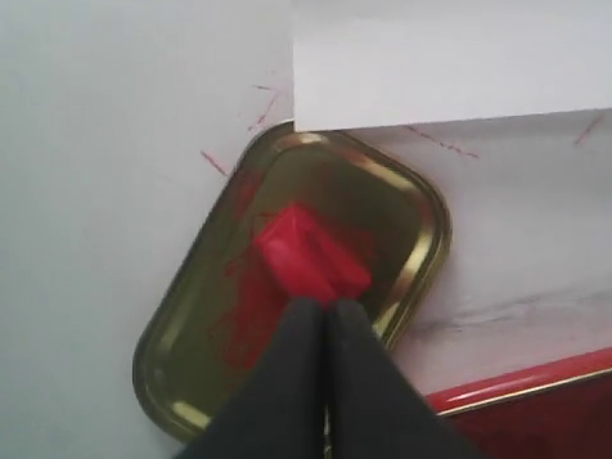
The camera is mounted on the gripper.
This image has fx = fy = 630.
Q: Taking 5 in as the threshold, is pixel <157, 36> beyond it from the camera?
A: Yep.
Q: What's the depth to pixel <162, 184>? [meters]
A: 0.253 m.
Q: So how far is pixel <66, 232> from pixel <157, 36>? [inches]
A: 3.4 in.
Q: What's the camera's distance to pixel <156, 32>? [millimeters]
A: 250 mm.
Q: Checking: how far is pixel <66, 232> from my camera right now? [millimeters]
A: 258 mm.
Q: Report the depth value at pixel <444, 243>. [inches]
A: 9.6 in.
